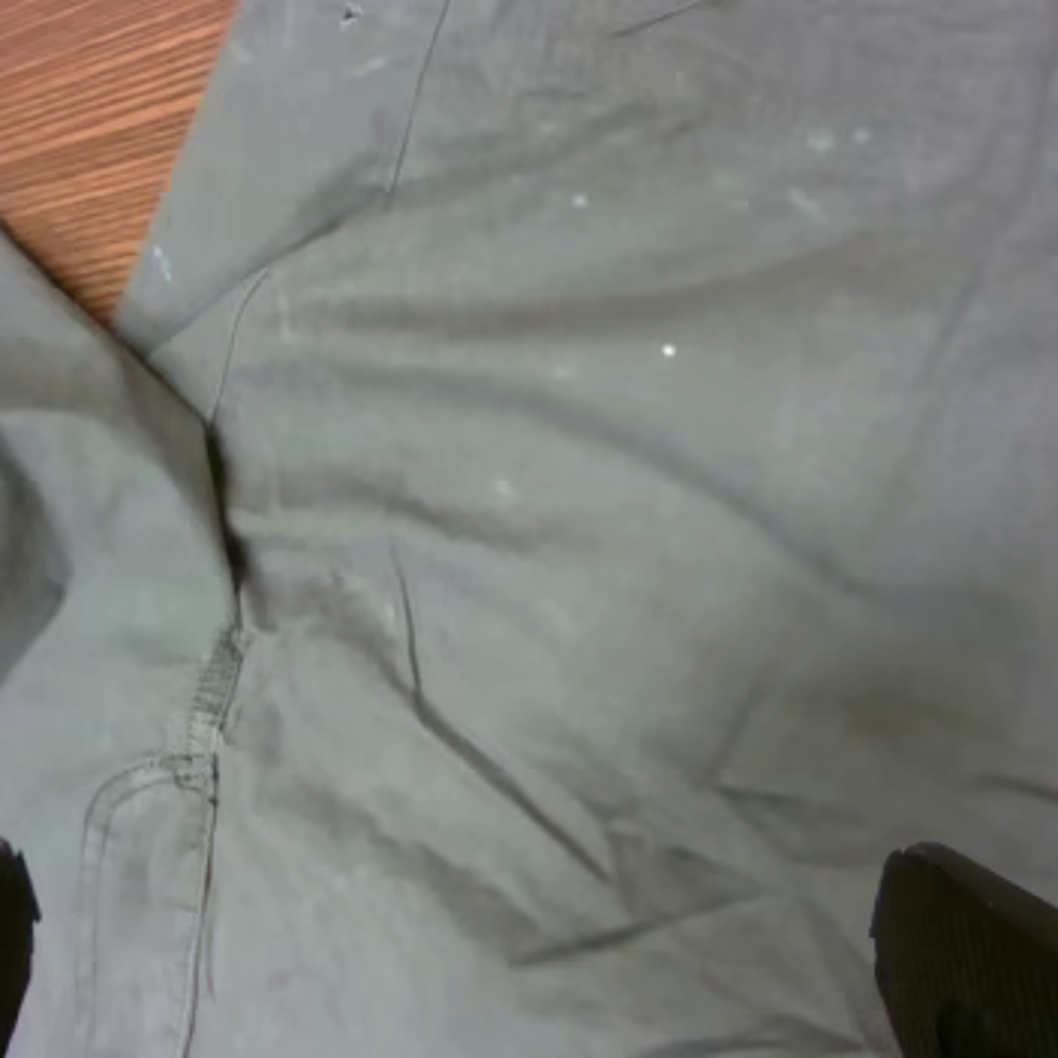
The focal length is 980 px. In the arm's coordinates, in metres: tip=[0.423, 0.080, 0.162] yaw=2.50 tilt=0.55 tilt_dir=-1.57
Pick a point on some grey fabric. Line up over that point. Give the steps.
Grey fabric: pixel (737, 341)
Spot straight below the gripper: (679, 672)
Gap right in the picture ≈ 0.015 m
Gap up in the picture ≈ 0.086 m
Picture right, in the arm's axes = (cos(yaw), sin(yaw)) = (cos(2.50), sin(2.50)) = (-0.801, 0.598)
Picture up, in the arm's axes = (-sin(yaw), cos(yaw)) = (-0.598, -0.801)
Move = gap right × picture right + gap up × picture up = 0.015 × (-0.801, 0.598) + 0.086 × (-0.598, -0.801) = (-0.063, -0.060) m
Goal = tip + move = (0.423, 0.080) + (-0.063, -0.060) = (0.360, 0.020) m
Distance to move = √((-0.063)² + (-0.060)²) = 0.087 m
Lined up to begin with (within 0.02 m)? 0.087 ≥ 0.02, so no
